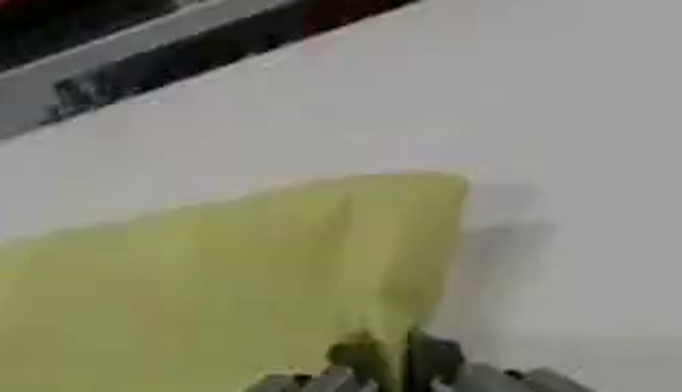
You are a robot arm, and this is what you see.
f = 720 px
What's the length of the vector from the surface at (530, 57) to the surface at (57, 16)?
About 931 millimetres

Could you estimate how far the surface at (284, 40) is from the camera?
About 1208 millimetres

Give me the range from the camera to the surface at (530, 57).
About 370 millimetres

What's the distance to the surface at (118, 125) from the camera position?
About 522 millimetres

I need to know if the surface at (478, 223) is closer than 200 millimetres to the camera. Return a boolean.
False

